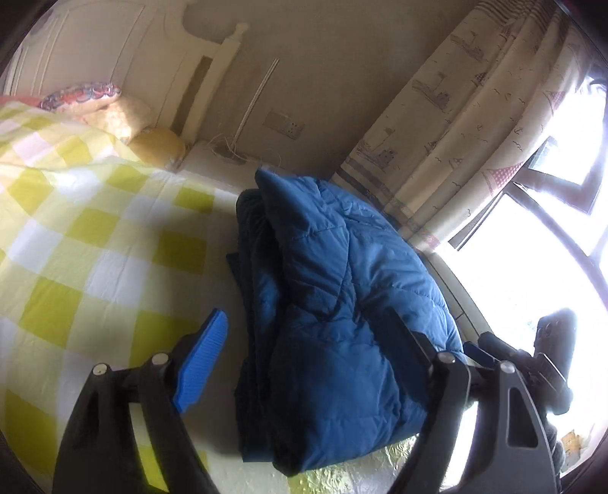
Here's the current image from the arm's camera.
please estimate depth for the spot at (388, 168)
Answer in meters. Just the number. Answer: 0.843
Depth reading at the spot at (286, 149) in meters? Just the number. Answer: 1.031
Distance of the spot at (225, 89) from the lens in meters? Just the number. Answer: 0.781
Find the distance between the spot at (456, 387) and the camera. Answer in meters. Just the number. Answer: 0.051
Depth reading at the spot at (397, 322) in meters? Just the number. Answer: 0.094
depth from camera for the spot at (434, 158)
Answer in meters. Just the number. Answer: 0.657
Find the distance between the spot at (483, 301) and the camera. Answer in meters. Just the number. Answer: 0.486
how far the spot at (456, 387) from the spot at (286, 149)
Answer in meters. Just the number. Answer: 1.114
